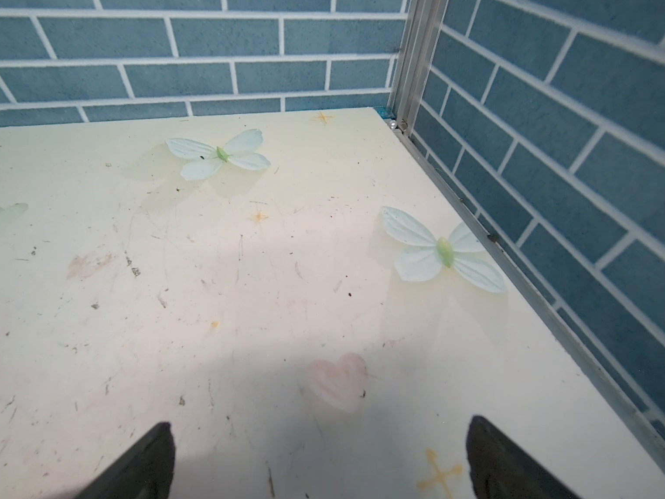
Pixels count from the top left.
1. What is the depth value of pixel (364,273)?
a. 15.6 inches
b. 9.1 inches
b. 9.1 inches
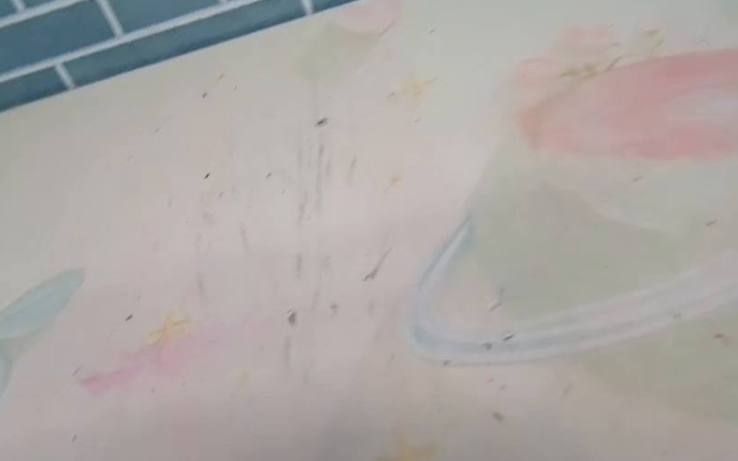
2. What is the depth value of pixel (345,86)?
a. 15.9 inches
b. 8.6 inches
a. 15.9 inches
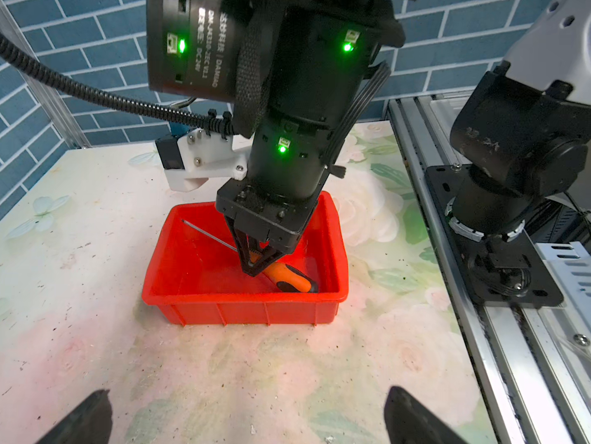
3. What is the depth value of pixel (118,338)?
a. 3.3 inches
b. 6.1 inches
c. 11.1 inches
c. 11.1 inches
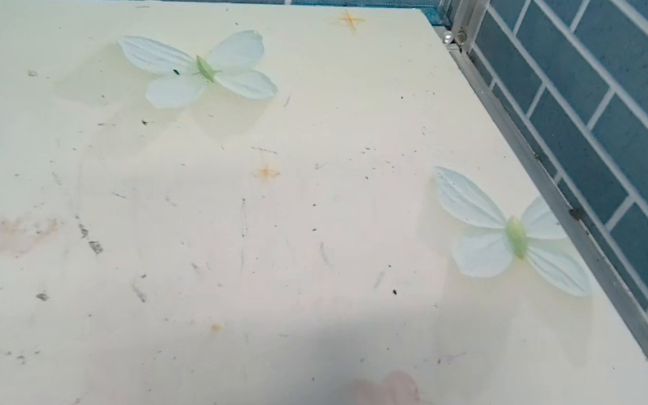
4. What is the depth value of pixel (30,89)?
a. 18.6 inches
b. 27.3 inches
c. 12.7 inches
c. 12.7 inches
